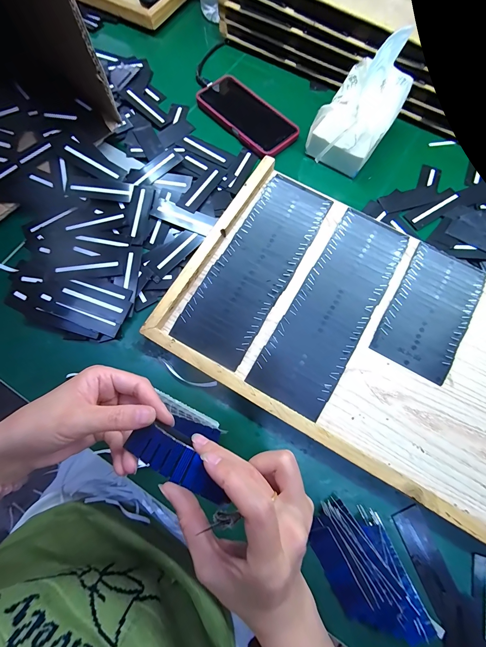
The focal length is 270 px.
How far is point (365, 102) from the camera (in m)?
0.33
